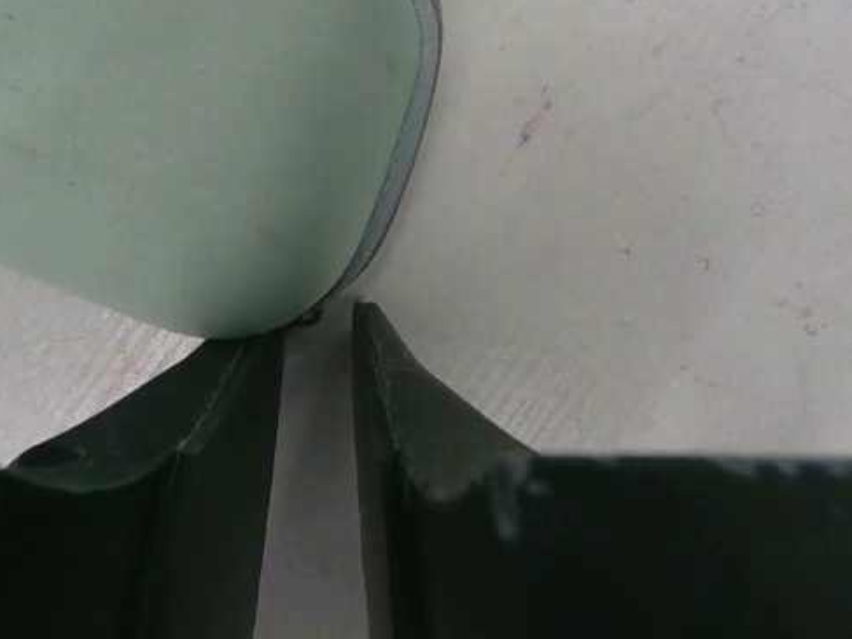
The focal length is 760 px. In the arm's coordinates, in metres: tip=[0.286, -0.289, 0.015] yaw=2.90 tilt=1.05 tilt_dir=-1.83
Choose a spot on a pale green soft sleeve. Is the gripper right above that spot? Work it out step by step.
Pale green soft sleeve: pixel (69, 56)
Going straight down, the gripper lands at: (314, 314)
Error right in the image: about -0.039 m
Error up in the image: about 0.038 m
Image right, in the arm's axes = (cos(yaw), sin(yaw)) = (cos(2.90), sin(2.90)) = (-0.971, 0.239)
Image up, in the arm's axes = (-sin(yaw), cos(yaw)) = (-0.239, -0.971)
Move = error right * image right + error up * image up = -0.039 * (-0.971, 0.239) + 0.038 * (-0.239, -0.971) = (0.029, -0.046) m
Target = tip + move = (0.286, -0.289) + (0.029, -0.046) = (0.315, -0.335) m
Length of the move = sqrt(0.029^2 + (-0.046)^2) = 0.054 m
Lined up (within 0.02 m)? 0.054 >= 0.02, so no
